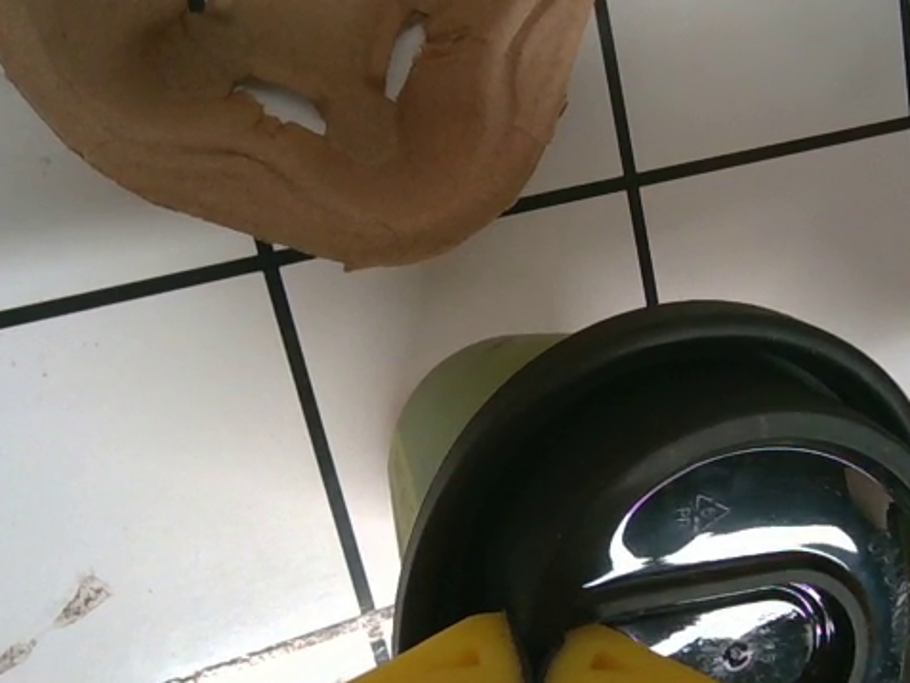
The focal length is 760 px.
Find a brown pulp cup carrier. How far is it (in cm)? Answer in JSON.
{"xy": [130, 75], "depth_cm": 15.1}
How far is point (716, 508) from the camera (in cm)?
9.4
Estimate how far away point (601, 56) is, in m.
0.201
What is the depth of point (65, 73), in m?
0.132
